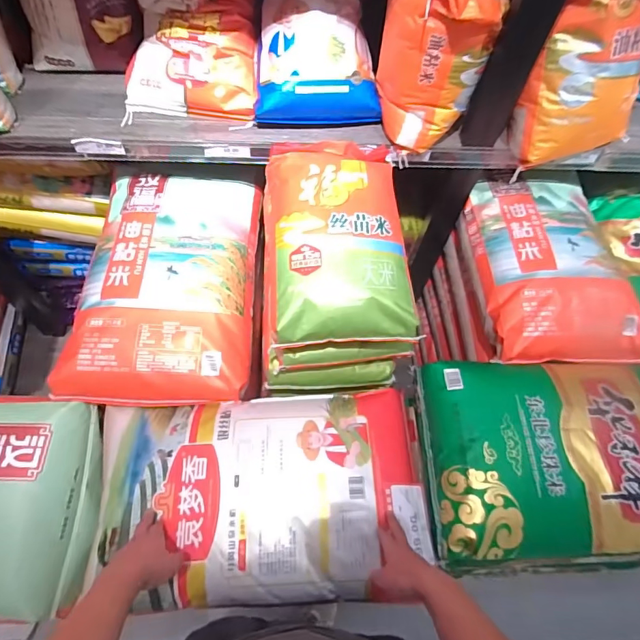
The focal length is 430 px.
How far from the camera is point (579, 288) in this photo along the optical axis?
0.914m

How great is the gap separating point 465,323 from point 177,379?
728 mm

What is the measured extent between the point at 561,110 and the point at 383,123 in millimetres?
351

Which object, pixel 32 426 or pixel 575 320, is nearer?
pixel 32 426

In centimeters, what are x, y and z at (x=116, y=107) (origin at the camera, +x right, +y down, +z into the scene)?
(-43.8, -45.9, 88.7)

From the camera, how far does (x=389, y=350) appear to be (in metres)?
0.907

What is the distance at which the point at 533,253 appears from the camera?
95.7 cm

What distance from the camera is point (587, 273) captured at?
0.940 metres

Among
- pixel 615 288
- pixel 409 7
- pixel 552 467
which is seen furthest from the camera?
pixel 615 288

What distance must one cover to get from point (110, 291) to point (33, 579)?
518 mm

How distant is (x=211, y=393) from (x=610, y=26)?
1.010 m

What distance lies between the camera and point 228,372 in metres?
0.865

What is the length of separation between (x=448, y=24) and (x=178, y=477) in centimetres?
91.7

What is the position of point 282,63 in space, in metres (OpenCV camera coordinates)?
(-0.075, -0.513, 0.817)

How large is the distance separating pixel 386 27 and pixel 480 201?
45.4 cm

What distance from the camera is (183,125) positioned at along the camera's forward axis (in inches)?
35.66

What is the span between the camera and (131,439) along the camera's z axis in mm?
820

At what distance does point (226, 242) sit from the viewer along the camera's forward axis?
962 millimetres

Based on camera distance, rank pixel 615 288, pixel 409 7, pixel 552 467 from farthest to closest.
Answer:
pixel 615 288 > pixel 552 467 > pixel 409 7

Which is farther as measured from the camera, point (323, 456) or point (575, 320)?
point (575, 320)

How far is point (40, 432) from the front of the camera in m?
0.806

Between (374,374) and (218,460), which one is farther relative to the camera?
(374,374)

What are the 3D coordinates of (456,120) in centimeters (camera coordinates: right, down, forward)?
(28.7, -42.2, 87.1)
